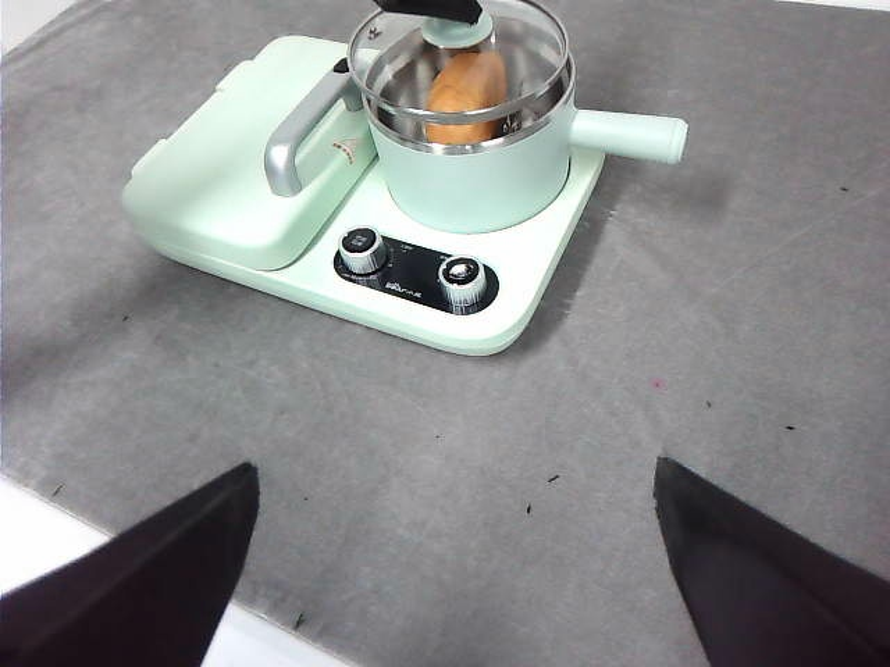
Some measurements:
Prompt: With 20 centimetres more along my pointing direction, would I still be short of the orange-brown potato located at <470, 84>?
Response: yes

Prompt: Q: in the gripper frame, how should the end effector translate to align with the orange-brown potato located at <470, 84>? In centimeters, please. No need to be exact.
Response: Slide 1 centimetre right and 7 centimetres up.

